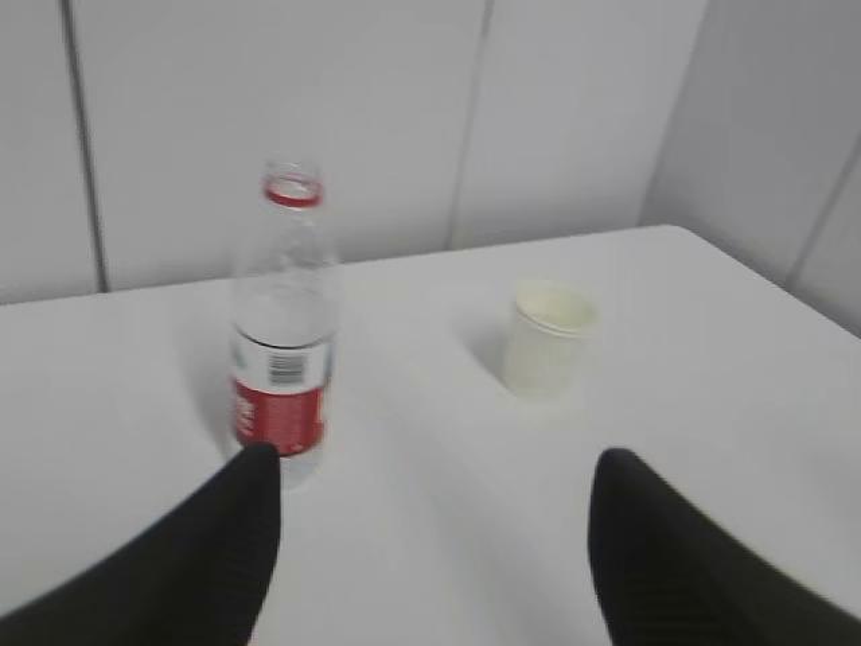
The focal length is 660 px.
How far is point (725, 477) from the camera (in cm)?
53.2
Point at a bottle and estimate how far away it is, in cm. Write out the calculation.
Location: (285, 302)
Opposite edges: (233, 322), (335, 325)
Size in the image = √((335 - 233)² + (325 - 322)²) = 102 px
Actual size ≈ 5.9 cm
Distance = focal length × actual size / size in the image = 660 × 5.9 / 102 = 38.2 cm
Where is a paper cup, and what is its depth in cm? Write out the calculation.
Location: (552, 319)
Opposite edges: (539, 396), (560, 283)
Size in the image = √((560 - 539)² + (396 - 283)²) = 115 px
Actual size ≈ 9.9 cm
Distance = focal length × actual size / size in the image = 660 × 9.9 / 115 = 56.8 cm
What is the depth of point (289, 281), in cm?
37.0
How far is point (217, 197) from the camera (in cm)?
63.6
